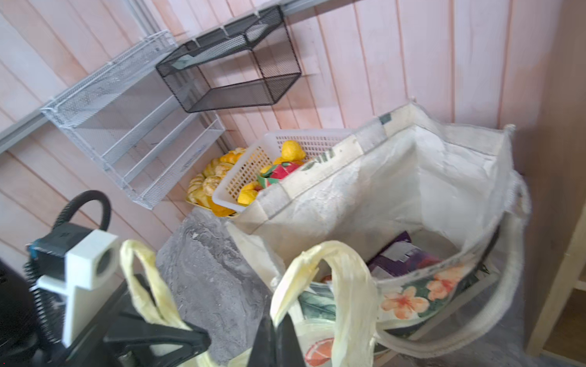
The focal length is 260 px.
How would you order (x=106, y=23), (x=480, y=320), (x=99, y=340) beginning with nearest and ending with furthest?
1. (x=99, y=340)
2. (x=480, y=320)
3. (x=106, y=23)

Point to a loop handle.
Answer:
(356,283)

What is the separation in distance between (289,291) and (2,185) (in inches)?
30.43

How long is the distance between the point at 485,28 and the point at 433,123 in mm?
212

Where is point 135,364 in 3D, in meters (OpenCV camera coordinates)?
(-0.136, 0.146, 0.215)

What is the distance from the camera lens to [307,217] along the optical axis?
36.4 cm

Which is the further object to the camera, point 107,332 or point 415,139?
point 415,139

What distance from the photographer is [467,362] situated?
354 millimetres

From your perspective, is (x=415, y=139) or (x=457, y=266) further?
(x=415, y=139)

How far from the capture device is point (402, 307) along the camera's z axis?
27.0cm

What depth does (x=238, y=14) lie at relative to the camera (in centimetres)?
57.9

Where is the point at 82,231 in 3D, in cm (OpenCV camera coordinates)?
(-16.4, 3.5, 19.0)

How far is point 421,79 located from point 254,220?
39.5cm

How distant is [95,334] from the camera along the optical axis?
199 mm

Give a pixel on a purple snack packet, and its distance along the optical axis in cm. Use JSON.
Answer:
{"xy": [407, 257], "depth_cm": 40.0}

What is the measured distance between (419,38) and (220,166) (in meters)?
0.60

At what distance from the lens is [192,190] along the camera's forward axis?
2.665 ft

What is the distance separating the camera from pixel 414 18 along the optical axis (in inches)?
17.34

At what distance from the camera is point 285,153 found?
2.206ft
